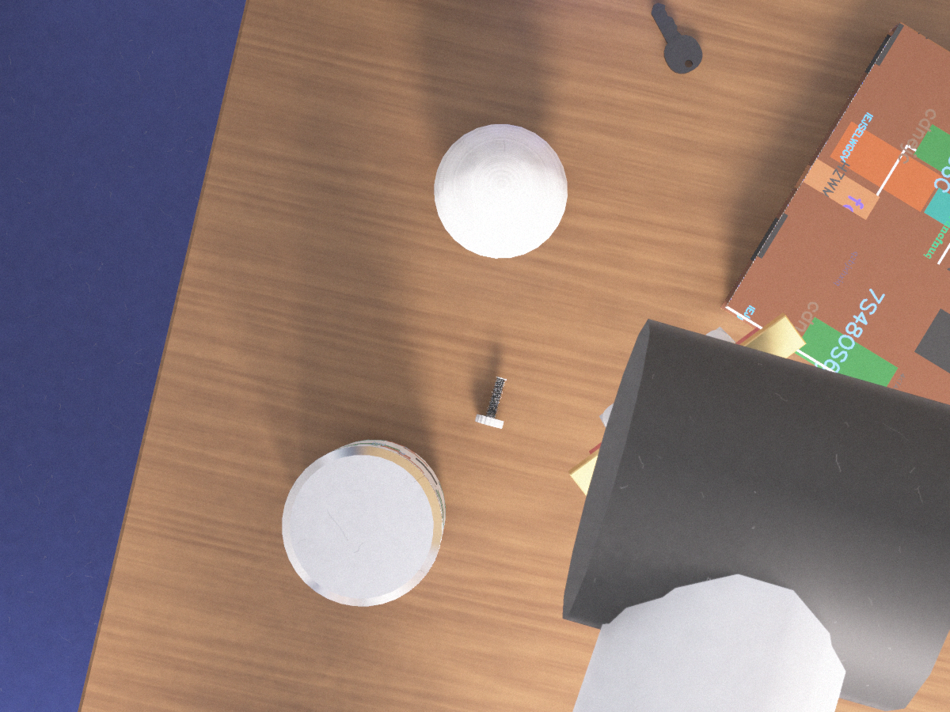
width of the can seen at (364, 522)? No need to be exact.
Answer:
That'd be about 7 cm.
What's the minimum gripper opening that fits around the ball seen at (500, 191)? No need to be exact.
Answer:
7 cm, roughly.
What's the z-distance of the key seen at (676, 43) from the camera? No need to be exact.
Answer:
I'd estimate 100 cm.
